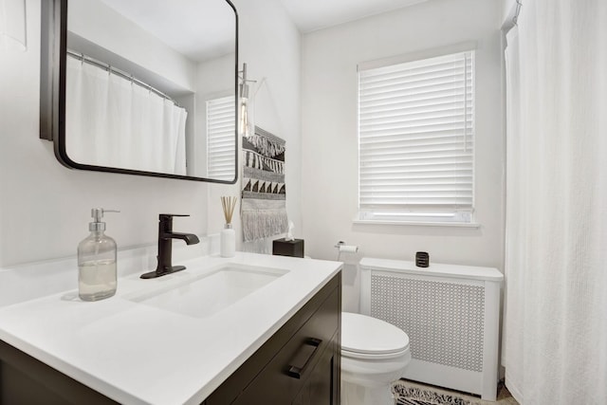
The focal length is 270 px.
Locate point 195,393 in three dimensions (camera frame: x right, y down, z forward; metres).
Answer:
(-0.13, 0.23, 0.33)

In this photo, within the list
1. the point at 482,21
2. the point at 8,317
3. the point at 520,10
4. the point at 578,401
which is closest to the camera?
the point at 8,317

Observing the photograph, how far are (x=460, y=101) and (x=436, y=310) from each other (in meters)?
1.36

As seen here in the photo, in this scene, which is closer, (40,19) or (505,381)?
(40,19)

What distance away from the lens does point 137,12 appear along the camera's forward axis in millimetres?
858

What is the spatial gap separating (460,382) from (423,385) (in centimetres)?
21

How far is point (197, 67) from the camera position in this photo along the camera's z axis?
111 centimetres

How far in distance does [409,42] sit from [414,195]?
1094 millimetres

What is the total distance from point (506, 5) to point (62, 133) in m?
2.29

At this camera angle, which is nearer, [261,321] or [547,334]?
[261,321]

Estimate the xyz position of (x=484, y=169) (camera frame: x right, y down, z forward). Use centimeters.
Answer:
(117, -22, 178)

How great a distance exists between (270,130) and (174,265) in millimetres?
1062

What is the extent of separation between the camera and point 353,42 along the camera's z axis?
2102 mm

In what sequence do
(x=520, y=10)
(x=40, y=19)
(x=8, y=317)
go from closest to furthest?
(x=8, y=317)
(x=40, y=19)
(x=520, y=10)

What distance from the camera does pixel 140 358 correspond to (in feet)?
1.31

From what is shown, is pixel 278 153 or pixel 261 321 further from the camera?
pixel 278 153

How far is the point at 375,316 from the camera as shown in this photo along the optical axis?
6.00 ft

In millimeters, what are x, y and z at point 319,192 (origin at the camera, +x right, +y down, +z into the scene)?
(126, -84, 2205)

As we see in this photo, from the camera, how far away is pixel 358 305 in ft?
6.87

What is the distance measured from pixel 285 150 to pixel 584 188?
151cm

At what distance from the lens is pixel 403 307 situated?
5.77 feet

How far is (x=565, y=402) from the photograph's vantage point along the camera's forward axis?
1.07 meters

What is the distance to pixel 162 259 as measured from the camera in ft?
2.82
